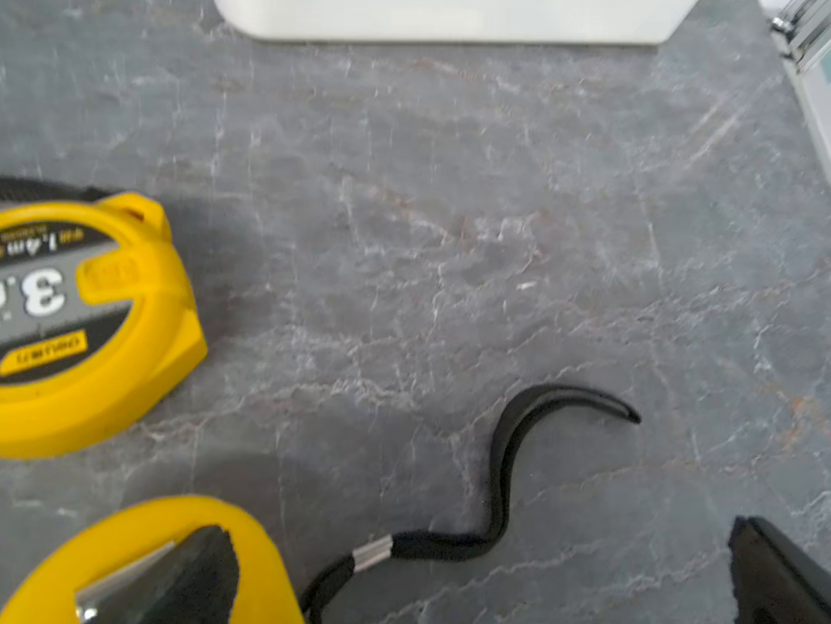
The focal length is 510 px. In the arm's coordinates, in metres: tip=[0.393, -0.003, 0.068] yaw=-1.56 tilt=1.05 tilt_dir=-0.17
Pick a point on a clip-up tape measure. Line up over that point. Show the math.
Clip-up tape measure: at (34, 333)
Going straight down, the gripper lands at: (416, 583)
Error right in the picture ≈ -0.101 m
Error up in the picture ≈ 0.044 m
Picture right, in the arm's axes = (cos(yaw), sin(yaw)) = (cos(-1.56), sin(-1.56)) = (0.011, -1.000)
Picture up, in the arm's axes = (-sin(yaw), cos(yaw)) = (1.000, 0.011)
Move = error right × picture right + error up × picture up = -0.101 × (0.011, -1.000) + 0.044 × (1.000, 0.011) = (0.043, 0.101) m
Target = tip + move = (0.393, -0.003) + (0.043, 0.101) = (0.436, 0.098) m
Length of the move = √(0.043² + 0.101²) = 0.110 m
Lined up already (within 0.02 m)? 0.110 ≥ 0.02, so no
